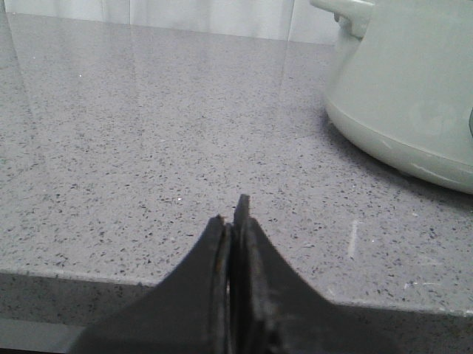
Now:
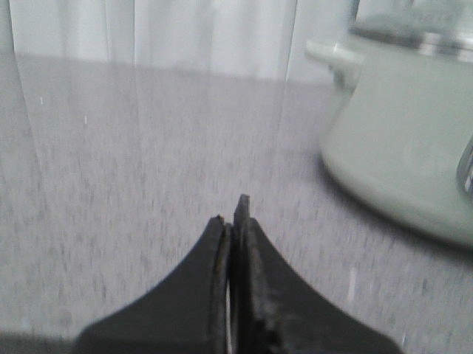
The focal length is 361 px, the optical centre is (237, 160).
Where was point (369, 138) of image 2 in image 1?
[376, 84]
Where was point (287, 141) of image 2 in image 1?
[289, 98]
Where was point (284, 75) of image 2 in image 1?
[286, 34]
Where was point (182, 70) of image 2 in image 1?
[180, 29]
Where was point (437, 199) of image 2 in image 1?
[446, 146]
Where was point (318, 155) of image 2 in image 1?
[322, 109]
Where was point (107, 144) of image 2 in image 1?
[103, 100]
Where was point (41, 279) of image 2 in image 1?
[37, 226]
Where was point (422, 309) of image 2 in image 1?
[428, 255]
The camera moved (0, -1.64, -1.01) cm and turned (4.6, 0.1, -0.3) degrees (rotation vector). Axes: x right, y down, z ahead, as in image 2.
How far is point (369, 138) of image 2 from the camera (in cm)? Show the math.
Match in image 1: (376, 84)
Lens distortion: small
Without the rotation = (376, 84) rotated by (-4.6, -0.1, 0.3) degrees = (374, 115)
Shift in y = 115 − 138 = -23 px
Pixels from centre = 115 − 160 = -45 px
Depth = (focal length × move down − pixels from centre × move ahead) ÷ shift = (361 × (-1.64) − (-45) × (-1.01)) ÷ (-23) = (-592.04 − 45.45) ÷ (-23) = -637.49 ÷ (-23) = 27.7 cm
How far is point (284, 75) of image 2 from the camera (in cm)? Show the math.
Match in image 1: (286, 34)
Lens distortion: small
Without the rotation = (286, 34) rotated by (-4.6, -0.1, 0.3) degrees = (285, 66)
Shift in y = 66 − 75 = -9 px, too small to triangulate
Estimated depth ≈ 76.9 cm
